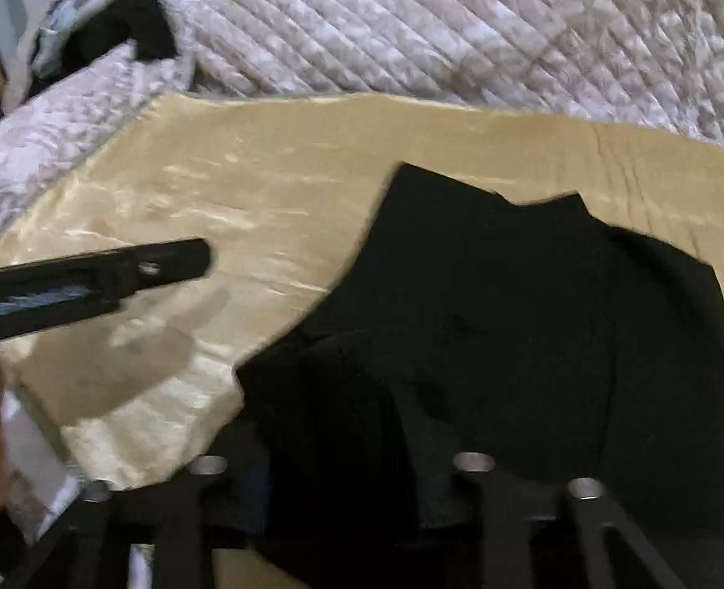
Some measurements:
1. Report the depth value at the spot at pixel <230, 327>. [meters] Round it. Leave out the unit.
0.19
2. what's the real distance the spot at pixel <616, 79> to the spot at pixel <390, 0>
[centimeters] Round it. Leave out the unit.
30
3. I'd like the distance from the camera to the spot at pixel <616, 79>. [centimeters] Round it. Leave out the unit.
33
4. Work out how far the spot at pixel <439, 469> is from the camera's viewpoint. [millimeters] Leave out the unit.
77
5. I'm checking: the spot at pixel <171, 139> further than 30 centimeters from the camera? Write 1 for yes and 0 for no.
1
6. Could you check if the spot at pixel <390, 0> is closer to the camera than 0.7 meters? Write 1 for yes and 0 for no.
1
